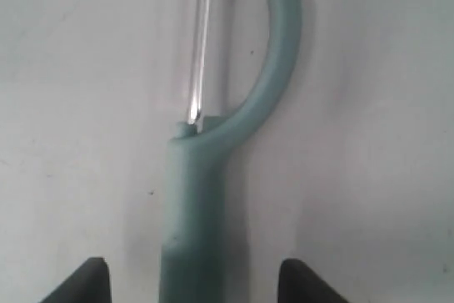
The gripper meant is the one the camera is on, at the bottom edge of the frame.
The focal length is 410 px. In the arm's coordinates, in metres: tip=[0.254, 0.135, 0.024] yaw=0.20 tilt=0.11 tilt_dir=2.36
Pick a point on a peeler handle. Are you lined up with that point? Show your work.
Peeler handle: pixel (195, 275)
Spot straight below the gripper: (190, 290)
Gap right in the picture ≈ 0.001 m
Gap up in the picture ≈ 0.005 m
Picture right, in the arm's axes = (cos(yaw), sin(yaw)) = (cos(0.20), sin(0.20)) = (0.980, 0.199)
Picture up, in the arm's axes = (-sin(yaw), cos(yaw)) = (-0.199, 0.980)
Move = gap right · picture right + gap up · picture up = 0.001 · (0.980, 0.199) + 0.005 · (-0.199, 0.980) = (0.000, 0.005) m
Target = tip + move = (0.254, 0.135) + (0.000, 0.005) = (0.254, 0.140) m
Distance to move = √(0.000² + 0.005²) = 0.005 m
Lined up (within 0.02 m)? 0.005 < 0.02, so yes
